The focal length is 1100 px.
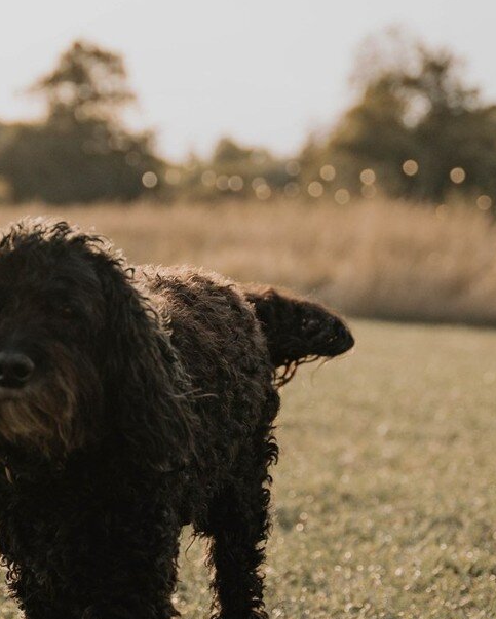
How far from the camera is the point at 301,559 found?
17.5 feet

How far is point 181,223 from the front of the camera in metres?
23.4

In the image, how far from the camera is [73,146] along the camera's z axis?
46.6 m

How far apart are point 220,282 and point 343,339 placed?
55 cm

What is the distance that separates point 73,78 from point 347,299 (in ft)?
107

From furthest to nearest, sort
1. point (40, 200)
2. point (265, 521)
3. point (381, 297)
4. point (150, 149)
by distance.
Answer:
1. point (150, 149)
2. point (40, 200)
3. point (381, 297)
4. point (265, 521)

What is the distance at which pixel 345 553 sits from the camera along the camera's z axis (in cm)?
546

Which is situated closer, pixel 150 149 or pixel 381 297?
pixel 381 297

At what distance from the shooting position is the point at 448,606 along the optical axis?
4749mm

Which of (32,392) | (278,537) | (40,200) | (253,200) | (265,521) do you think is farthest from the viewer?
(40,200)

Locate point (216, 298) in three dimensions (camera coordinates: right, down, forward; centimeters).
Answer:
(-11, -4, 386)

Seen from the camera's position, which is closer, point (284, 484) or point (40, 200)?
point (284, 484)

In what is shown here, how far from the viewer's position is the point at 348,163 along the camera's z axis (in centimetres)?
4517

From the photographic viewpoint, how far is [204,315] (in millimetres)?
3716

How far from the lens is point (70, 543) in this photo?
302cm

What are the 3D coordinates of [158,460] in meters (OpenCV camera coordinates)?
(-0.25, 0.42, 3.02)

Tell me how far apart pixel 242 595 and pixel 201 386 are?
85cm

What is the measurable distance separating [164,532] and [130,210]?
2361 cm

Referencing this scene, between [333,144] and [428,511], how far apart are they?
40.1m

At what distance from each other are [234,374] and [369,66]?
4482 centimetres

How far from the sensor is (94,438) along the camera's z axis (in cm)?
303

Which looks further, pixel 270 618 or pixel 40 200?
pixel 40 200

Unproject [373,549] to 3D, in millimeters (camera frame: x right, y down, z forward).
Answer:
(632, 1216, 5565)
